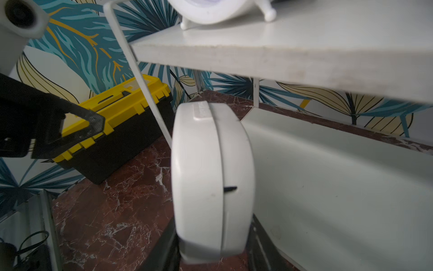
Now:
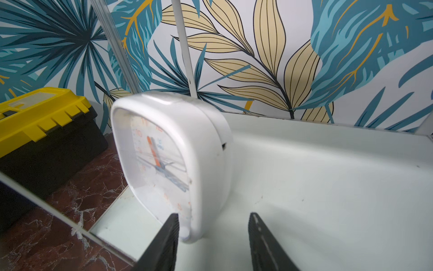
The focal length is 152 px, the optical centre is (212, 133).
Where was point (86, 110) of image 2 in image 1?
[167, 95]
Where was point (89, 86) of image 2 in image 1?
[166, 73]
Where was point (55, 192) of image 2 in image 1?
[144, 150]
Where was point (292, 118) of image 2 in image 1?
[353, 125]
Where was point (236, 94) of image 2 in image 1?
[293, 91]
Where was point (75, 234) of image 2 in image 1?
[158, 181]
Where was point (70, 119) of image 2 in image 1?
[158, 101]
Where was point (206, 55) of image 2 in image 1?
hidden
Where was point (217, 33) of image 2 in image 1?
hidden
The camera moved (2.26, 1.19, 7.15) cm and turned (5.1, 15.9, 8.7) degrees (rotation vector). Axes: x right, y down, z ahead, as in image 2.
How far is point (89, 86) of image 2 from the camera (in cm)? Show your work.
In image 1: (166, 73)
Lens distortion: small, but non-square pixels can throw off triangulation
Depth by eye: about 55.0 cm
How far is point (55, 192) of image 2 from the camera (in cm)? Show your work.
In image 1: (144, 150)
Lens distortion: small
With the camera's turn undone = (144, 150) rotated by (-5.1, -15.9, -8.7) degrees = (88, 184)
Parallax in x = 88 - 55 = 33 px
Pixels from centre = 88 - 212 = -124 px
Depth = (focal length * move right - pixels from centre * move ahead) / parallax = (152 * 2.26 - (-124) * 7.15) / 33 = (343.52 - (-886.6)) / 33 = 1230.12 / 33 = 37.3 cm
